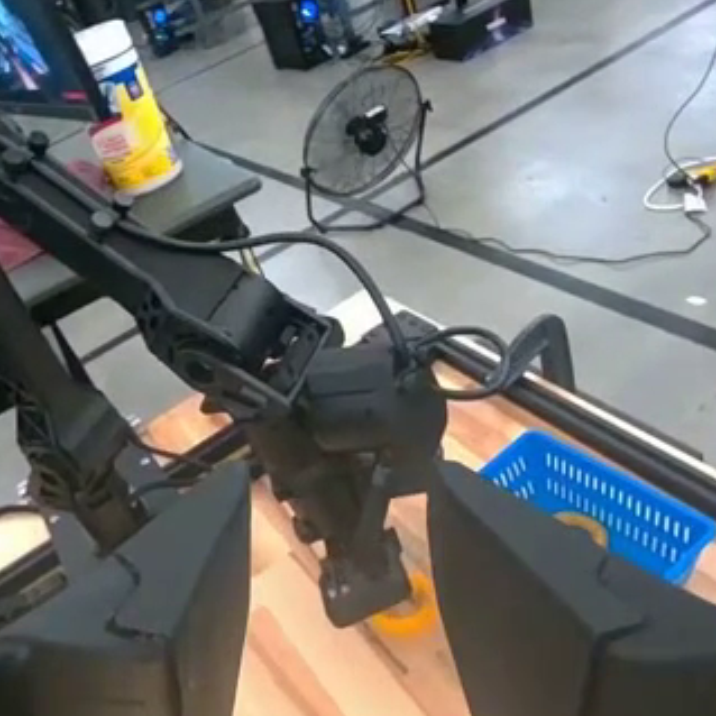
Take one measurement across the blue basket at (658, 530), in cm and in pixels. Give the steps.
Actual size ~ 15.4 cm
Edges: (506, 452), (700, 556)
Size in pixels = sqrt((700 - 506)**2 + (556 - 452)**2) = 220 px
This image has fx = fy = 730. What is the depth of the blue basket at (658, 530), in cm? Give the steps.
Depth = focal length * actual size / size in pixels = 730 * 15.4 / 220 = 51.1 cm
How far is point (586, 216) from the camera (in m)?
2.492
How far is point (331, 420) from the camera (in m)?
0.417
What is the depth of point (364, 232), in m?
2.963
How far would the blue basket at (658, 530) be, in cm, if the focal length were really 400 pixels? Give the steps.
Depth = focal length * actual size / size in pixels = 400 * 15.4 / 220 = 28.0 cm
